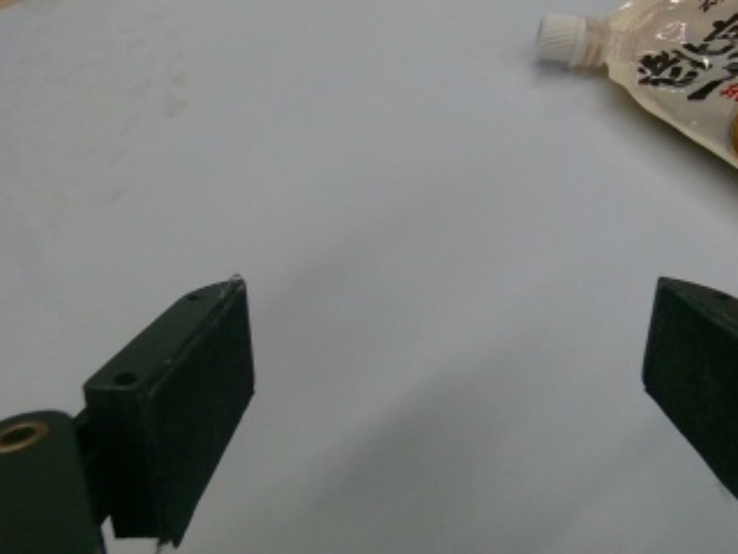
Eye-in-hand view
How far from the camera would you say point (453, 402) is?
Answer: 14.2 centimeters
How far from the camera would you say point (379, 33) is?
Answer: 24.8 centimeters
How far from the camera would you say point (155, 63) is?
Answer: 26.7 centimeters
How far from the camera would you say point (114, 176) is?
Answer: 22.2 centimeters
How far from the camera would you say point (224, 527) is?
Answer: 13.5 centimeters
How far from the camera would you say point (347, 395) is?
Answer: 14.9 centimeters
